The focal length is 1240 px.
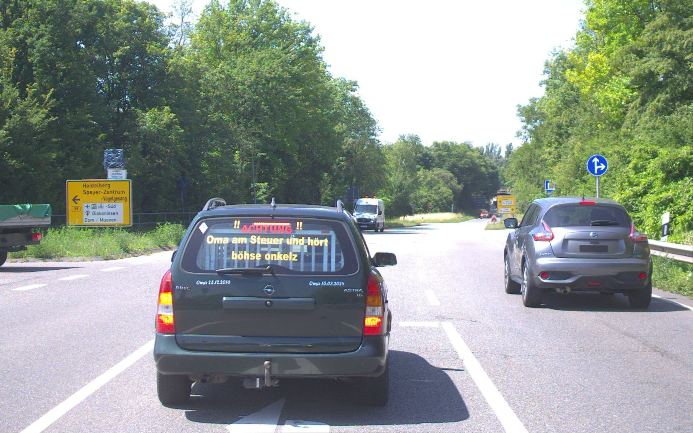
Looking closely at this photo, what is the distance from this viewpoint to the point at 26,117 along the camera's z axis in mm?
52465

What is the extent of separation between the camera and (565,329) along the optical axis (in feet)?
50.3

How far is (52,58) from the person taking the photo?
57.4 meters

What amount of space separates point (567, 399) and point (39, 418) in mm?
3978

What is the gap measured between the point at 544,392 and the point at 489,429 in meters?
1.66

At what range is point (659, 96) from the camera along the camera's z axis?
4208cm

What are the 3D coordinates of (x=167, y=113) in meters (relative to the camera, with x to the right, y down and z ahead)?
(-9.52, -5.28, 66.73)

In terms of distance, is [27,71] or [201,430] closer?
[201,430]

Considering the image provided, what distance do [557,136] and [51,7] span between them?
88.9 feet

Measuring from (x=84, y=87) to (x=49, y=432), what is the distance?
53434 millimetres

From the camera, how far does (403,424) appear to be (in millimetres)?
8329

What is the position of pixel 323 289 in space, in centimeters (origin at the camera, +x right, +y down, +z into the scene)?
(-13, 50, 811)

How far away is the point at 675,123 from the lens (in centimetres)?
3771

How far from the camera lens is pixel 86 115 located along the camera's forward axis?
58437 mm

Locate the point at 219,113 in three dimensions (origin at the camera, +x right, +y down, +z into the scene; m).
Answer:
(-7.75, -6.07, 77.00)

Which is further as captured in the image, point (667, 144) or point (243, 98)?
point (243, 98)

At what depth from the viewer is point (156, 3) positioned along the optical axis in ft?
238

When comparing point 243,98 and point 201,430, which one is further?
point 243,98

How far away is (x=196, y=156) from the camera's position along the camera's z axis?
6654cm

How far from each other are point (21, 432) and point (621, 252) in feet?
33.1

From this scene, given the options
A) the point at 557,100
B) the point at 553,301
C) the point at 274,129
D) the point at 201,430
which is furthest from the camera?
the point at 274,129

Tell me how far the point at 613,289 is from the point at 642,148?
21.8 metres

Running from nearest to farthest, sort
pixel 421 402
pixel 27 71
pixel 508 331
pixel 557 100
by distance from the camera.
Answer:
pixel 421 402, pixel 508 331, pixel 27 71, pixel 557 100
